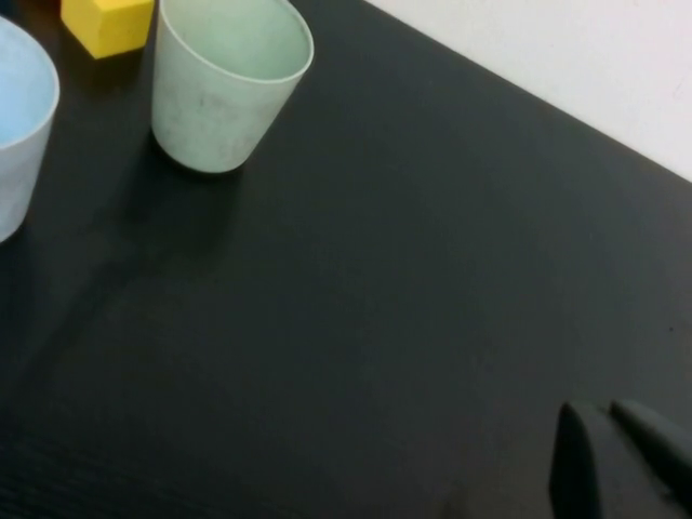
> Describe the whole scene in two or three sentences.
A pale green cup, a partly visible pale blue cup and a yellow block sit near the upper left of a dark, mostly empty surface. A white area borders the surface at the upper right, and dark gripper fingertips poke in at the lower right.
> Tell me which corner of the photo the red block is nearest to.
The block is yellow rather than red, and it is nearest to the top-left corner.
> Looking at this photo, is the surface at (172, 483) farther from the camera than the surface at (657, 227)?
No.
> If you measured straight from the surface at (313, 243) to the green cup located at (227, 81) with a ruler, what would you get in millimeters? A rough figure will do.
114
> In terms of distance to the camera, which is greater: the green cup located at (227, 81) or the surface at (420, 235)?
surface at (420, 235)
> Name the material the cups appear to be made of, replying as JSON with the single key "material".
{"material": "plastic"}
